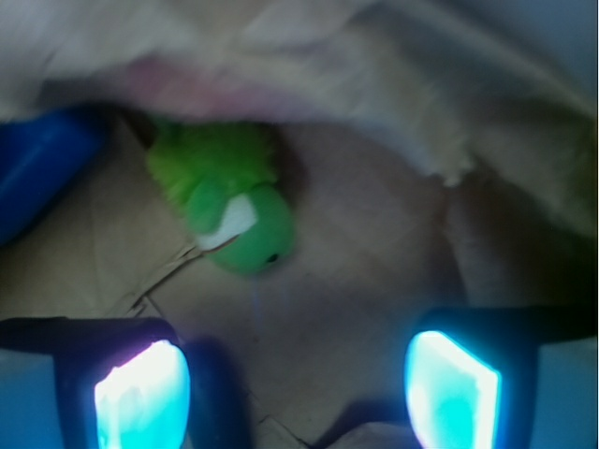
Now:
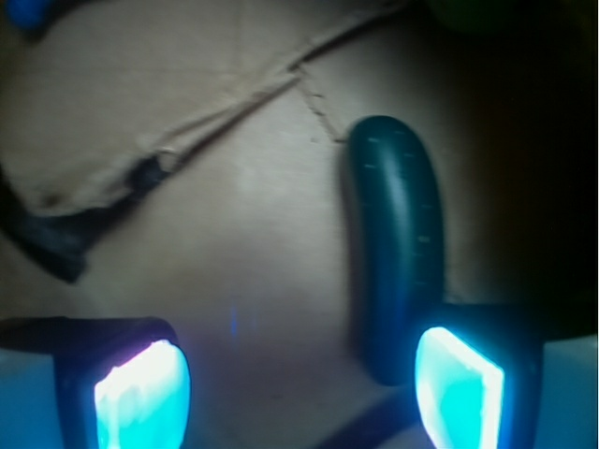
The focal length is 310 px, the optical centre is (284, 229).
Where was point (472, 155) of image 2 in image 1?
[278, 339]
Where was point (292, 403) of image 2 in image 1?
out of view
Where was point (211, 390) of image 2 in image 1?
out of view
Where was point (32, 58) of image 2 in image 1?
out of view
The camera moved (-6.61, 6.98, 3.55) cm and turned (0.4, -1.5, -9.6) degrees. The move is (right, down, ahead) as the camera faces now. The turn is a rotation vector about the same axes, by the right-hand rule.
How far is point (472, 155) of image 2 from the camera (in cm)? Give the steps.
Same point in image 1: (278, 339)
Lens distortion: too large to triangulate
Depth ~ 9.4 cm
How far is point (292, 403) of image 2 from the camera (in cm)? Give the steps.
Same point in image 1: out of view, so can't triangulate
Depth ~ 9.8 cm
